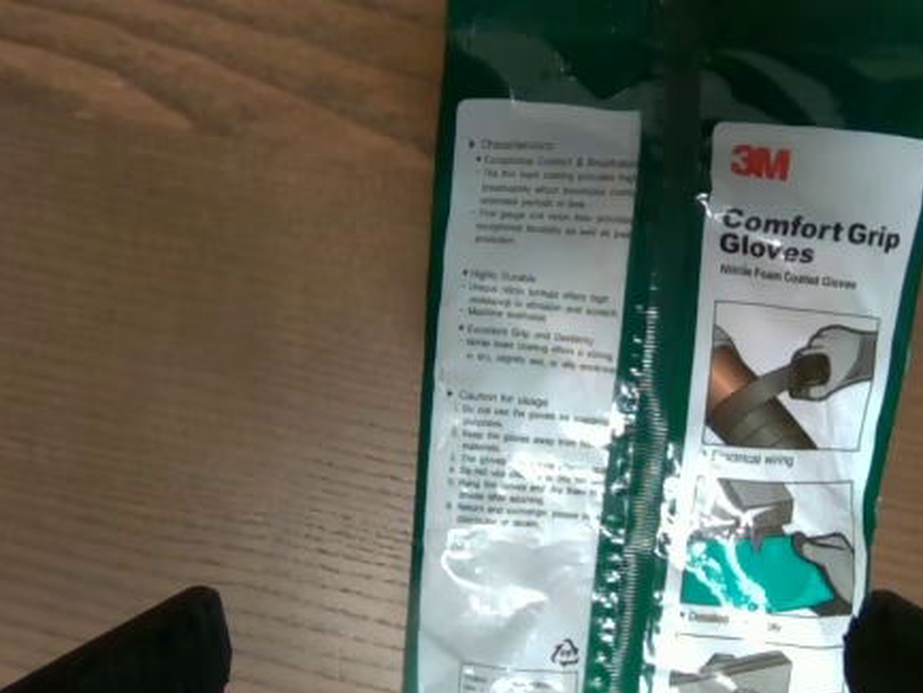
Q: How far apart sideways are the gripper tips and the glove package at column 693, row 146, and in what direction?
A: 43mm right
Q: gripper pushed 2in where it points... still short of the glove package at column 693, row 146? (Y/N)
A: Y
